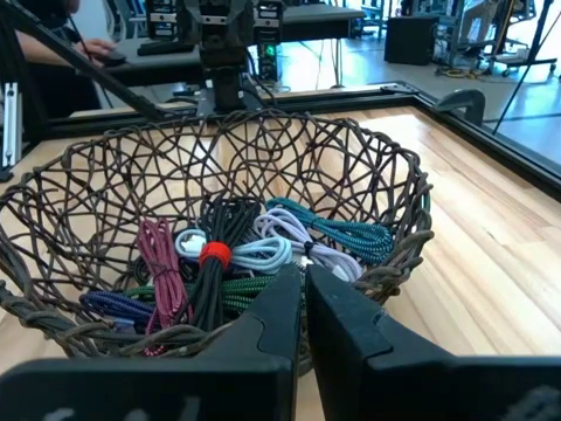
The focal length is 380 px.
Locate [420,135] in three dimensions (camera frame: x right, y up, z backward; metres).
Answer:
(0.220, 0.119, -0.604)

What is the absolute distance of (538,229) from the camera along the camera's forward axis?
0.38 m

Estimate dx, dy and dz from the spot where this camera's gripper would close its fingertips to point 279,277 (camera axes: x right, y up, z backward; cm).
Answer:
(-0.7, 0.2, 1.5)

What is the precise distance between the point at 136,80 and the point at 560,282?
3.317ft

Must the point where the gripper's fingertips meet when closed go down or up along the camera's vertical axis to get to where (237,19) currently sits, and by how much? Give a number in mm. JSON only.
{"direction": "up", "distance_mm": 269}

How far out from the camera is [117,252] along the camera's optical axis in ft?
1.22

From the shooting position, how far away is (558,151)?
2496mm

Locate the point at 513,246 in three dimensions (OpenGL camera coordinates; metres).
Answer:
(0.221, -0.034, -0.364)

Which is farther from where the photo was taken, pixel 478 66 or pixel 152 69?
pixel 478 66

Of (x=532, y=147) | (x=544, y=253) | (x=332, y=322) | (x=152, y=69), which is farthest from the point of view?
(x=532, y=147)

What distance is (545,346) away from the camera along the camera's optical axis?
0.27 m

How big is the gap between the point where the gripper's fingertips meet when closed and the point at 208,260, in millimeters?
150

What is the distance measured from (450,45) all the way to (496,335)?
4.23 m

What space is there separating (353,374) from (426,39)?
458.1cm

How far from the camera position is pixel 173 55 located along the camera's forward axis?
3.356 feet

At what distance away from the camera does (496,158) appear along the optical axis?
20.47 inches

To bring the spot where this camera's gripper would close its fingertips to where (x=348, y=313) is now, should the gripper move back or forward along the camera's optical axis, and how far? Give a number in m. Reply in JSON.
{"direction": "back", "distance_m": 0.035}

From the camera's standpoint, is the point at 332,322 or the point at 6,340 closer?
the point at 332,322

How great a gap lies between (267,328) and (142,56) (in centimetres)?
110.6

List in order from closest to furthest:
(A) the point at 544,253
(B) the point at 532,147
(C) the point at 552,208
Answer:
(A) the point at 544,253 < (C) the point at 552,208 < (B) the point at 532,147

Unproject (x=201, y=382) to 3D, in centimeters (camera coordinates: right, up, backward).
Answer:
(-0.7, -1.6, -3.5)

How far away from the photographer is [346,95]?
769 millimetres

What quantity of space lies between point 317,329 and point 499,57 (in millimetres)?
4442

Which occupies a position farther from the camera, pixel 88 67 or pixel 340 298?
pixel 88 67

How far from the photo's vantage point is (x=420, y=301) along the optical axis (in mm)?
309

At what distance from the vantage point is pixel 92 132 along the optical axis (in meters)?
0.69

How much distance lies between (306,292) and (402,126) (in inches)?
23.54
